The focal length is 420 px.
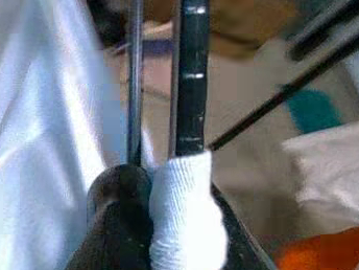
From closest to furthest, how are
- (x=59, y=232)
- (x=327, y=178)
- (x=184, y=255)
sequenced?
(x=184, y=255), (x=59, y=232), (x=327, y=178)

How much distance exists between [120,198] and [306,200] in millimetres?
908

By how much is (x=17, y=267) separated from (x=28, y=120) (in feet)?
0.155

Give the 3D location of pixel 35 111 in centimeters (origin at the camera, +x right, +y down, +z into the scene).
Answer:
(-4.7, -0.8, 13.2)

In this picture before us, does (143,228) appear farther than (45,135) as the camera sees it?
No

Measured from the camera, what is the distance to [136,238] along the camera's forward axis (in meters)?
0.067

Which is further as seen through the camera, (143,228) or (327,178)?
(327,178)

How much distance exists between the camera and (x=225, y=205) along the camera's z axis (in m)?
0.071

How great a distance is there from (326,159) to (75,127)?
89.5cm

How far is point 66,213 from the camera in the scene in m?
0.109

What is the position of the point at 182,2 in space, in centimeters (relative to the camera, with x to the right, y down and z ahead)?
(0.0, -2.2, 7.0)

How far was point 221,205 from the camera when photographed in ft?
0.230

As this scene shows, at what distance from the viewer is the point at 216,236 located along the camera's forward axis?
6.4 centimetres

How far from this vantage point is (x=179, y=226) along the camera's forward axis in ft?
0.205

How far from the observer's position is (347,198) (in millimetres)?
881

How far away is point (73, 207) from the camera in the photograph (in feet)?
0.350

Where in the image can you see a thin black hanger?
(192, 25)
